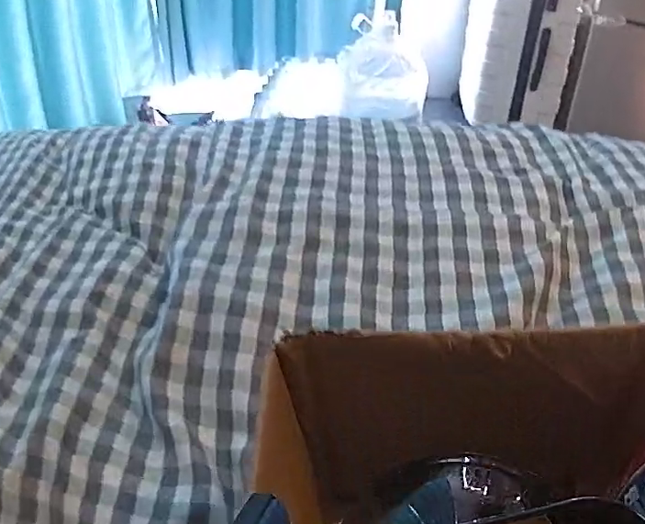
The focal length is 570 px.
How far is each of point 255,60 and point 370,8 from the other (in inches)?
18.50

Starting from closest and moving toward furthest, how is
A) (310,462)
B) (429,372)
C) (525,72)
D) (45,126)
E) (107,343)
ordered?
(429,372), (310,462), (107,343), (45,126), (525,72)

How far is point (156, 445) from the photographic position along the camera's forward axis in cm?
25.8

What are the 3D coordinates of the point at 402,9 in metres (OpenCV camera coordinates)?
(0.243, -0.934, 1.923)

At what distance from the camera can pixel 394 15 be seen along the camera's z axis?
6.290 ft

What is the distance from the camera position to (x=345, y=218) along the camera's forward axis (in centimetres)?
36.2

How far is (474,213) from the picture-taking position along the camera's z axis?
0.364 m

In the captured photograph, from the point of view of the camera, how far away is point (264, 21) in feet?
6.598

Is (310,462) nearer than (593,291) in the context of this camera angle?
Yes

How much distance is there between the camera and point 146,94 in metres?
1.993

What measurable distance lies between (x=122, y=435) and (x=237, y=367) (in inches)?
2.74

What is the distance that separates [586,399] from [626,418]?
0.078 feet

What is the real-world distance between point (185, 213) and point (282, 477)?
25.9 centimetres

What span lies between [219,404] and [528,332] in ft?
0.543

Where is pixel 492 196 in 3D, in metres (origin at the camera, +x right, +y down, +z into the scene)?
(0.116, -0.047, 0.381)

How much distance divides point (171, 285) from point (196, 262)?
21mm

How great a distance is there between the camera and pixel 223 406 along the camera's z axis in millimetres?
273

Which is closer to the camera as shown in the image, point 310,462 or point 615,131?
point 310,462

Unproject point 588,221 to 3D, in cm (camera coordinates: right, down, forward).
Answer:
(17.9, -3.2, 35.5)

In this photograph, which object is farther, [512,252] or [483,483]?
[512,252]

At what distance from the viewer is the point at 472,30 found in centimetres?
174.8

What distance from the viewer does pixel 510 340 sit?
0.553 ft

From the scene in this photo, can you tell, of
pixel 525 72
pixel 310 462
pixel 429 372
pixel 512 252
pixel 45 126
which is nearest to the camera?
pixel 429 372
